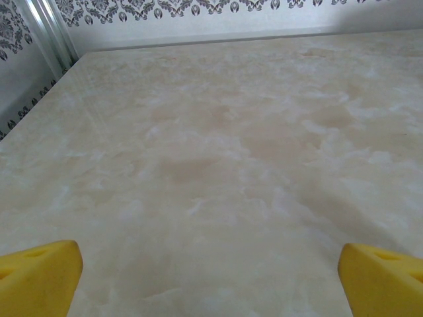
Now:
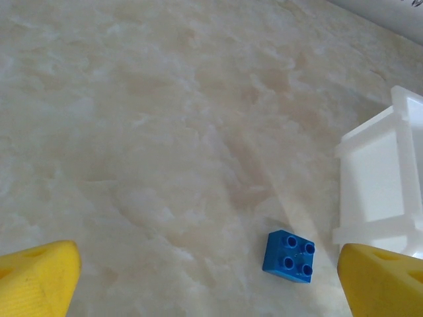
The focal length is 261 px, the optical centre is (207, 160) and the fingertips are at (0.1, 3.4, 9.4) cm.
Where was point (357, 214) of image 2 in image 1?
out of view
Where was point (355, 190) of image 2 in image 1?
out of view
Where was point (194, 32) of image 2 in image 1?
[228, 106]
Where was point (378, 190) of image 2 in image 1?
out of view
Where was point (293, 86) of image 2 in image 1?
[358, 115]
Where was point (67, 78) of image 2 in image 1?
[115, 188]
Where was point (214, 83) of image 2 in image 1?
[265, 144]
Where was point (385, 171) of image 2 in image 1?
out of view
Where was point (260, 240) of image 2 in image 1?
out of view
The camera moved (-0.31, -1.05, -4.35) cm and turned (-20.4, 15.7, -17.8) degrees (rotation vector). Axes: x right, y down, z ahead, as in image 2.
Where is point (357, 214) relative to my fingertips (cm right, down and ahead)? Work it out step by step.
Match in image 1: out of view, so can't triangulate
Depth by eye ≈ 21.5 cm
Right of the camera ≈ 12.5 cm
Down from the camera ≈ 4.5 cm
Offset = (right, down, depth) − fingertips = (12.5, 4.5, 21.5) − (0.1, 3.4, 9.4) = (12.4, 1.1, 12.1) cm
Between the fingers? no
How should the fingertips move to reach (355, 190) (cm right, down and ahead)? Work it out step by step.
Match in image 1: out of view, so can't triangulate
Depth by eye ≈ 22.4 cm
Right of the camera ≈ 12.9 cm
Down from the camera ≈ 2.6 cm
Offset = (right, down, depth) − fingertips = (12.9, 2.6, 22.4) − (0.1, 3.4, 9.4) = (12.8, -0.8, 13.0) cm
Between the fingers? no
